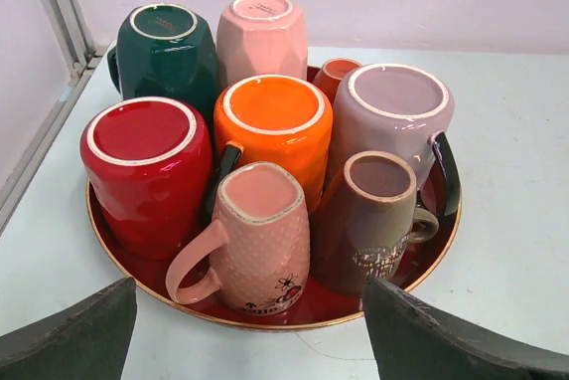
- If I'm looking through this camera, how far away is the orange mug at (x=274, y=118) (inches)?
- 10.1 inches
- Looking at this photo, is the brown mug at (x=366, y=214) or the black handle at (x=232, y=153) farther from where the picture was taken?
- the black handle
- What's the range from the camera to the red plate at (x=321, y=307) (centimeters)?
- 25.9 centimeters
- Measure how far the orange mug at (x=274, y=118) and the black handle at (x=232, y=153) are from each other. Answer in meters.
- 0.037 meters
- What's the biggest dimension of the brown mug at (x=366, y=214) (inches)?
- 3.7 inches
